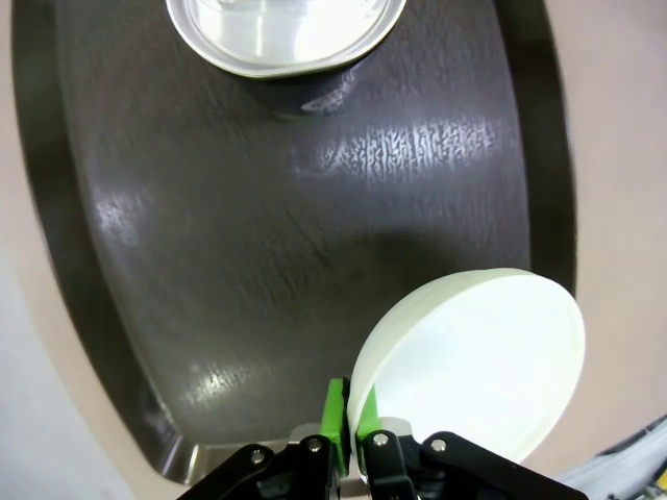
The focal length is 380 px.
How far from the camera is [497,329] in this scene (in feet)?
0.46

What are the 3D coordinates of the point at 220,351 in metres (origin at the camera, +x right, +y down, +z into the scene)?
(-0.060, 0.053, 0.206)

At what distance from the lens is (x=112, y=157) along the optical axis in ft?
0.54

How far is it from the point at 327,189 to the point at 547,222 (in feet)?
0.46

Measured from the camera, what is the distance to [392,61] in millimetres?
168

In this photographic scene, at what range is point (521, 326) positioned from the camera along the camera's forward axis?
139 millimetres

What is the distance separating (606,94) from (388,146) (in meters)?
0.17

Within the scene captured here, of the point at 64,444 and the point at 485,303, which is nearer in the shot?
the point at 485,303

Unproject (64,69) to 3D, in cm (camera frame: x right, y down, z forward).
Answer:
(-13.6, -9.8, 14.5)

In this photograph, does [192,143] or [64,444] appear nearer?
[192,143]

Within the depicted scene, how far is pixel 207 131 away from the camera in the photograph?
0.17 meters

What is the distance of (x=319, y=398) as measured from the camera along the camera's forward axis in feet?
0.74

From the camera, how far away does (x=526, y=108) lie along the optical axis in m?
0.18

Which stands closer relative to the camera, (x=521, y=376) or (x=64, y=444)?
(x=521, y=376)

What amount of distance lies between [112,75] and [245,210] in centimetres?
9.9

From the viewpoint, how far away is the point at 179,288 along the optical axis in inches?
7.51

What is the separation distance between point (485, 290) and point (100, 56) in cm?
20.3

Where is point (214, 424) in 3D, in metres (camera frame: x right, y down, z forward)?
(-0.073, 0.109, 0.225)

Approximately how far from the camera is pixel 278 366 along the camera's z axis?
215 mm

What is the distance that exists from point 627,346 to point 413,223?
26.9cm

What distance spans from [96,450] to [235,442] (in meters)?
0.12
